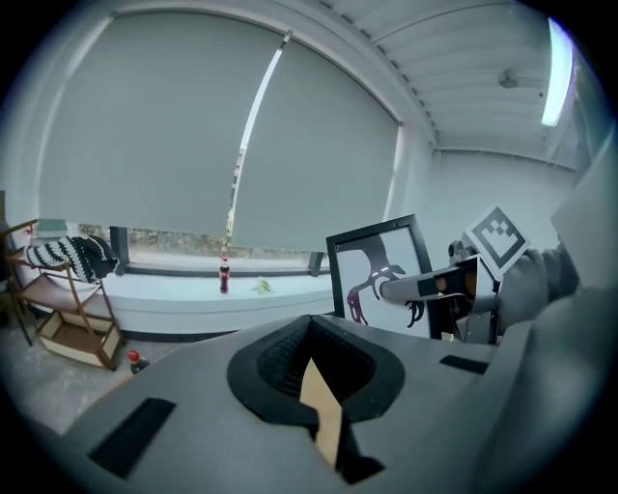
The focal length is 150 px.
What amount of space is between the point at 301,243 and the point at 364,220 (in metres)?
0.881

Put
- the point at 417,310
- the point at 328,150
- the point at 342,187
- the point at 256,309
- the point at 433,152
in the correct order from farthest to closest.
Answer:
the point at 433,152 → the point at 342,187 → the point at 328,150 → the point at 256,309 → the point at 417,310

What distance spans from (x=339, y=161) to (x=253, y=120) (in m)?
0.830

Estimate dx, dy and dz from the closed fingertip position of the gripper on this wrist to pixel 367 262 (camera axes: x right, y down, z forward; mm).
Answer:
(83, -24, 107)

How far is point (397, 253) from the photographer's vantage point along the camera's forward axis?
19.9cm

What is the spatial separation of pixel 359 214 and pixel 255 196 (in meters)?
1.167

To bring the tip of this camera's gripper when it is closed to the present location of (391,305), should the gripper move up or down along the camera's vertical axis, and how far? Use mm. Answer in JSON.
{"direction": "down", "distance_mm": 32}

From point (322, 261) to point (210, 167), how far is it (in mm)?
1432

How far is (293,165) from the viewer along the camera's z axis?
3.520 ft

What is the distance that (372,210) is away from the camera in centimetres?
173.7

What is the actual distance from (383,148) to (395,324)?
207.3cm

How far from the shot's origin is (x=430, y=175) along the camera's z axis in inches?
82.48

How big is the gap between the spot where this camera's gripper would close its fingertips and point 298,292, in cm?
116.1

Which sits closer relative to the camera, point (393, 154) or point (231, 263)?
point (231, 263)

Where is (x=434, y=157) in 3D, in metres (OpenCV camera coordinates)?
(2.382, -1.650, 2.030)

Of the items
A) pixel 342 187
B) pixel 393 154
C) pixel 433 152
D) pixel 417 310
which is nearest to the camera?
pixel 417 310

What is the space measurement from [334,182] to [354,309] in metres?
1.323

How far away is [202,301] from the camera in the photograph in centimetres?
79.9

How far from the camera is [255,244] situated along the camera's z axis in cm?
111.3

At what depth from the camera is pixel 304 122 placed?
0.990 meters

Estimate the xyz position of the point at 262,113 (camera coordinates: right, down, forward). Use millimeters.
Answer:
(-338, -948, 819)

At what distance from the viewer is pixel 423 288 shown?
5.40 inches

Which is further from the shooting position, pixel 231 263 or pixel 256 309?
pixel 231 263

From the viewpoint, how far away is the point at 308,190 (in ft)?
3.973

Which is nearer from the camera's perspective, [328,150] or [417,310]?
[417,310]

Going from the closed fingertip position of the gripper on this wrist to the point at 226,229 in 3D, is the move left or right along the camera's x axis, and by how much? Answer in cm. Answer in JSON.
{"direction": "left", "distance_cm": 59.9}

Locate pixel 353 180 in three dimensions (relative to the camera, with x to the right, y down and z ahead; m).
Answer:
(0.475, -0.670, 1.437)
